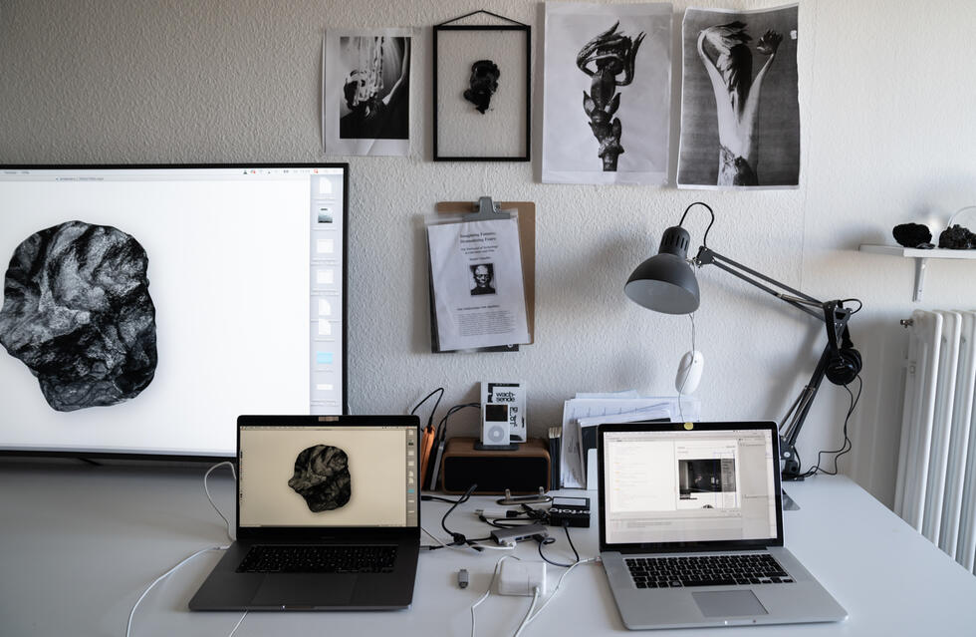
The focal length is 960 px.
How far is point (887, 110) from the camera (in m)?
2.067
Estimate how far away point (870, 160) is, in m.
2.078
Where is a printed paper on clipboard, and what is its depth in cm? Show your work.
Pixel: (477, 284)
Edge pixels: (470, 221), (485, 346)
Size in the image = √((485 - 470)² + (346 - 221)²) = 126 px
Physical size ≈ 27.3 cm
Depth = focal length · physical size / size in the image = 960 · 27.3 / 126 = 208.0 cm
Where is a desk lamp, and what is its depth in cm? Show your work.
Pixel: (683, 297)
Edge pixels: (659, 249), (845, 385)
Size in the image = √((845 - 659)² + (385 - 249)²) = 230 px
Physical size ≈ 48.3 cm
Depth = focal length · physical size / size in the image = 960 · 48.3 / 230 = 201.6 cm
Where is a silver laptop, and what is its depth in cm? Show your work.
Pixel: (699, 528)
Edge pixels: (606, 425), (785, 622)
Size in the image = √((785 - 606)² + (622 - 425)²) = 266 px
Physical size ≈ 48.8 cm
Depth = focal length · physical size / size in the image = 960 · 48.8 / 266 = 176.1 cm
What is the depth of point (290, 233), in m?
2.040
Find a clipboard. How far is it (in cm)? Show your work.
Pixel: (525, 248)
Edge pixels: (499, 202), (503, 350)
Size in the image = √((503 - 499)² + (350 - 202)²) = 148 px
Physical size ≈ 32.0 cm
Depth = focal length · physical size / size in the image = 960 · 32.0 / 148 = 207.6 cm
